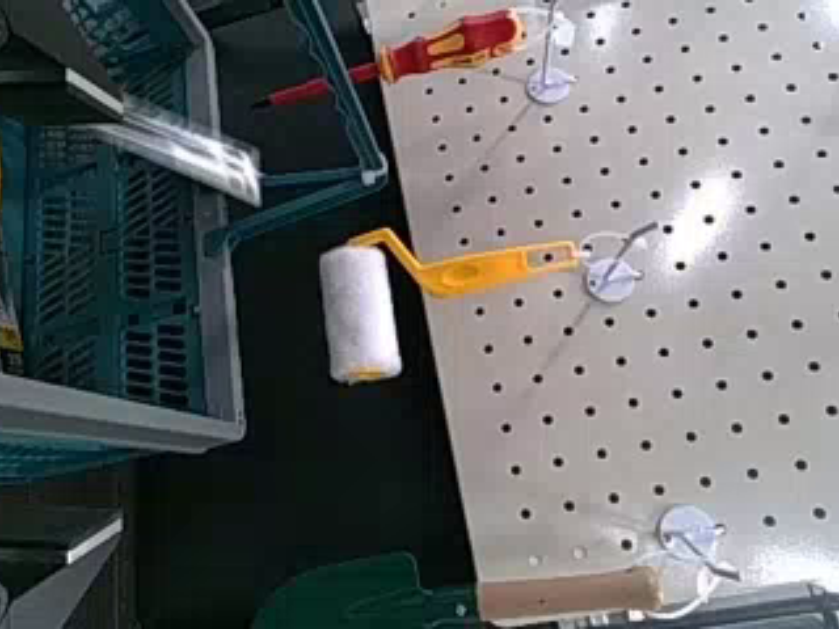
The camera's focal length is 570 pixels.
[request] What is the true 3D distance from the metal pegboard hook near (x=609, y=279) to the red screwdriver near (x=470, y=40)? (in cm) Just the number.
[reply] 19.3
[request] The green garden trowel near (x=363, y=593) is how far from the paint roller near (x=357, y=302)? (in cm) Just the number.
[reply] 16.1
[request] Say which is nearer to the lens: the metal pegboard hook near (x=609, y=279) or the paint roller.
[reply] paint roller
